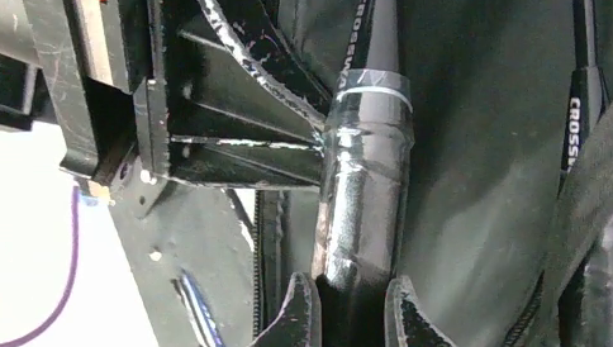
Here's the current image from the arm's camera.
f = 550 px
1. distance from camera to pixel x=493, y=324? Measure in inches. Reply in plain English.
The z-distance from the camera to pixel x=493, y=324 is 8.2 in.
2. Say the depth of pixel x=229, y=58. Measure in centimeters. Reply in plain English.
Measured from the camera, pixel x=229, y=58 is 16.3 cm away.
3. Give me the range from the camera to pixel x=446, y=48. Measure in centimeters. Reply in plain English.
Pixel x=446, y=48 appears at a camera distance of 22.7 cm.
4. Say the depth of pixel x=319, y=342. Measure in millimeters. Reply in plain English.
The distance from the camera to pixel x=319, y=342 is 96 mm.
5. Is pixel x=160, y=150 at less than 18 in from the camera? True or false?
True.
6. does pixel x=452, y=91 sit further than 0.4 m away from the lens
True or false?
False.
